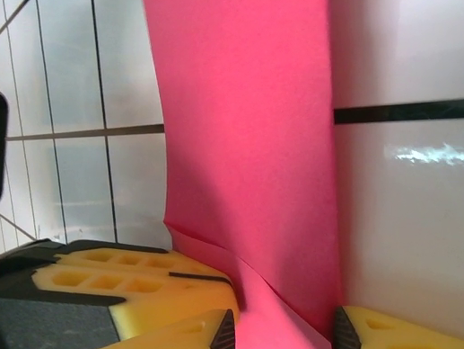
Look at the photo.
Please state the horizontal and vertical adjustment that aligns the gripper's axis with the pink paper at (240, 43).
1.3 cm to the left, 6.6 cm up
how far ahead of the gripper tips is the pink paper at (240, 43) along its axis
About 4.7 cm
